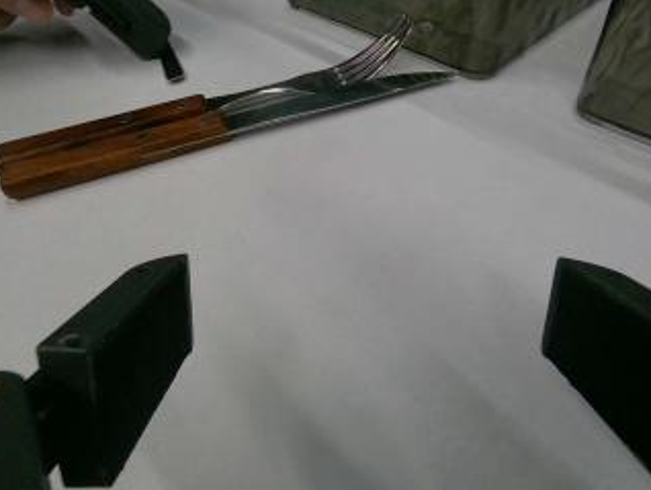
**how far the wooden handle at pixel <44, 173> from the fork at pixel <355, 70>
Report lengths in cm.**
14.7

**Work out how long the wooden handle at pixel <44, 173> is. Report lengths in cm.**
9.7

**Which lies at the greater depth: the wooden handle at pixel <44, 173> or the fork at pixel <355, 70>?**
fork

